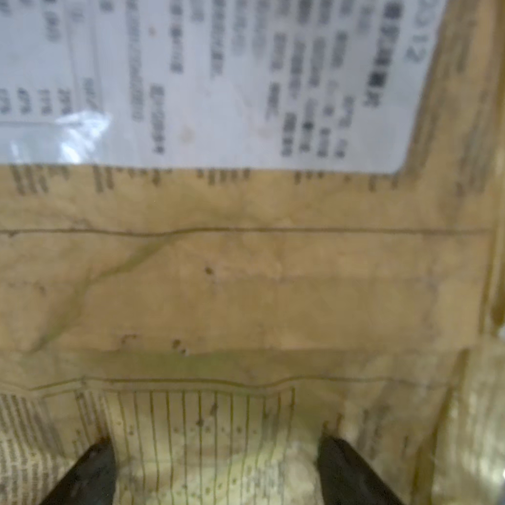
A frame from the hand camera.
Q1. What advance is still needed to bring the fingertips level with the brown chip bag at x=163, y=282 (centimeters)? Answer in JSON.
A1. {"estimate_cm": 0.7}

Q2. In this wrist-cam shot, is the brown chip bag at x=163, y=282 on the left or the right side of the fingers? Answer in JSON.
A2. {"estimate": "left"}

